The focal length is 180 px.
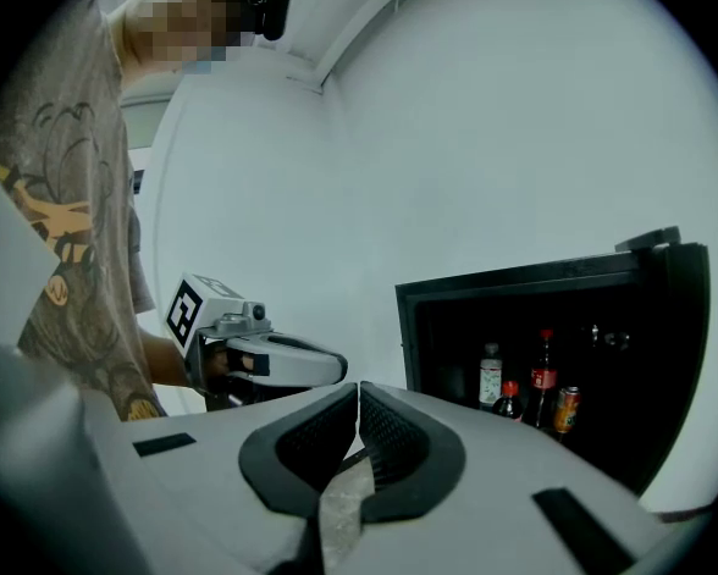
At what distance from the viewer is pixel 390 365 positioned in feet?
3.092

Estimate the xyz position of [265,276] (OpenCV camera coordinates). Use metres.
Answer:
(-0.424, -0.049, 0.786)

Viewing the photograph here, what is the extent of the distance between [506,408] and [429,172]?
30.67 inches

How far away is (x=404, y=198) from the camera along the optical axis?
0.734 m

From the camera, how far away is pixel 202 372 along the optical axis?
122 millimetres

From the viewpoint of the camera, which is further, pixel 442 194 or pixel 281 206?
pixel 281 206

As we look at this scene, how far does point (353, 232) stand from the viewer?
996 mm

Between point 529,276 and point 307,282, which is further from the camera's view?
point 307,282

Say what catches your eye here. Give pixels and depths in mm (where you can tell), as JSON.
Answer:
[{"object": "cola bottle", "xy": [541, 381]}, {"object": "orange can", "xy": [567, 409]}, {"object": "clear bottle", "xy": [491, 376]}, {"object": "smaller dark bottle", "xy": [509, 401], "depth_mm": 259}]

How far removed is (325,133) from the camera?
3.238ft

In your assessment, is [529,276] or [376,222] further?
[376,222]

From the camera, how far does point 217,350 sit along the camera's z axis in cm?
14.0

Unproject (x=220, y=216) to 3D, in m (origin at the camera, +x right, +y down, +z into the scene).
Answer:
(-0.639, -0.325, 0.705)

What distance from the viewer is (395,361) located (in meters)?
0.912

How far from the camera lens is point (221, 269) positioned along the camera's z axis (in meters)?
0.700

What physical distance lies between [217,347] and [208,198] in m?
0.925

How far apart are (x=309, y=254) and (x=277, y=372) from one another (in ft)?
2.673

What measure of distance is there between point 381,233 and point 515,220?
559 millimetres
